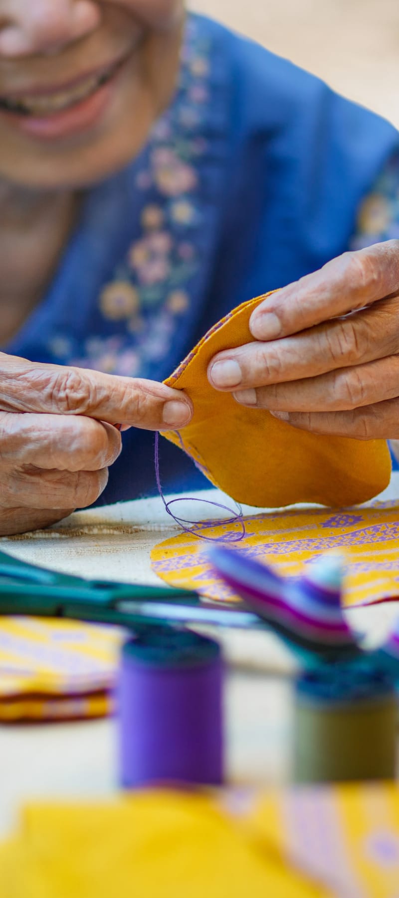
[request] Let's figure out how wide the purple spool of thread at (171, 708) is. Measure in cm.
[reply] That'd be about 3.4 cm.
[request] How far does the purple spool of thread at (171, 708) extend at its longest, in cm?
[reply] Maybe 5.2 cm.
